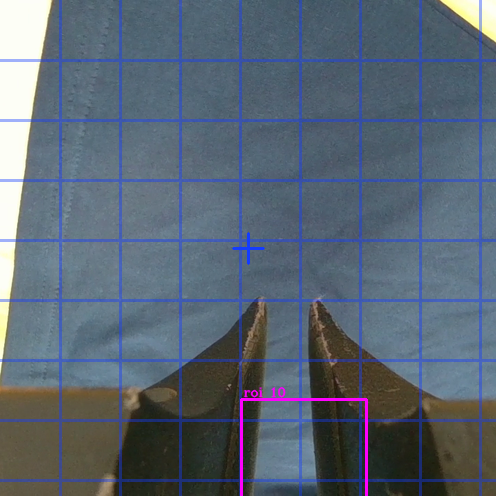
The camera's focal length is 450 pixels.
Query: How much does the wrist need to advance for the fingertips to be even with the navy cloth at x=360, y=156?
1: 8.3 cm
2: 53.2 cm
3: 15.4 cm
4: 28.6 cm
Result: 1
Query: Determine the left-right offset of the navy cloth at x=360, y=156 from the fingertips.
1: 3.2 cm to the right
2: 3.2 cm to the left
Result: 1
